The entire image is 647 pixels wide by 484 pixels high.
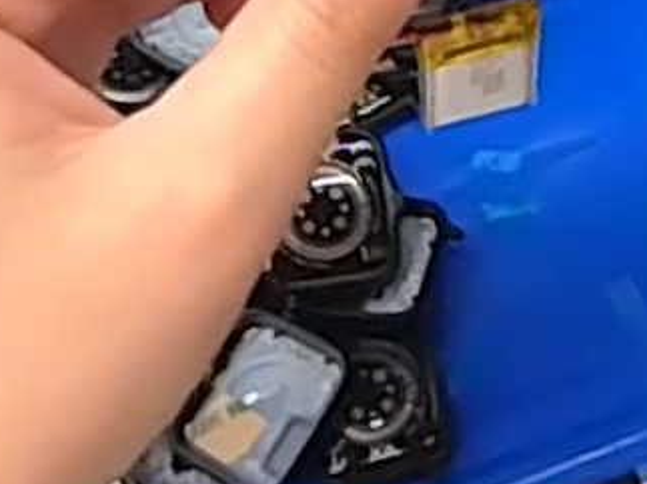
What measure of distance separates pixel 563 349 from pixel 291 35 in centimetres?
20.9

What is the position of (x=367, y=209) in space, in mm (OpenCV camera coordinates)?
(11, -9, 359)

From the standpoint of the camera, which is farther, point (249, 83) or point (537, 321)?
point (537, 321)

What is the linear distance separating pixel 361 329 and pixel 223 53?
19.0 cm

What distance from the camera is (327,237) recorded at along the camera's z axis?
0.359m

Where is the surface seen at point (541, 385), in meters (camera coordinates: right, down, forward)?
(0.058, 0.038, 0.366)

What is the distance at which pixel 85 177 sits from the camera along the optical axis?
172 mm

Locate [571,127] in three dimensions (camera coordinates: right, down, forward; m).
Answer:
(0.069, -0.032, 0.382)

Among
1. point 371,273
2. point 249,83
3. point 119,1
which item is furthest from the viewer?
point 371,273

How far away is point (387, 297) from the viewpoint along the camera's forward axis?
36.2 centimetres

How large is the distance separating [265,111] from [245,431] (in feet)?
0.644

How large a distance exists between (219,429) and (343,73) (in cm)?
19.5

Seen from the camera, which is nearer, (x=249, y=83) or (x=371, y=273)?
(x=249, y=83)

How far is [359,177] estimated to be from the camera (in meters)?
0.359

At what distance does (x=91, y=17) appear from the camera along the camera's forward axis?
0.240m

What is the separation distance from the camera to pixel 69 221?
17.1 centimetres

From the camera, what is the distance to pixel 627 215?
0.367 m

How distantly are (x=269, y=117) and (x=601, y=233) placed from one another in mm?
210

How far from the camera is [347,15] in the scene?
0.179 m

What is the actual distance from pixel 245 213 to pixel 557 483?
21.3cm

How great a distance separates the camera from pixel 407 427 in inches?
13.75

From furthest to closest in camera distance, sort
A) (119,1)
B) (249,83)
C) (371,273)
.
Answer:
(371,273) > (119,1) > (249,83)
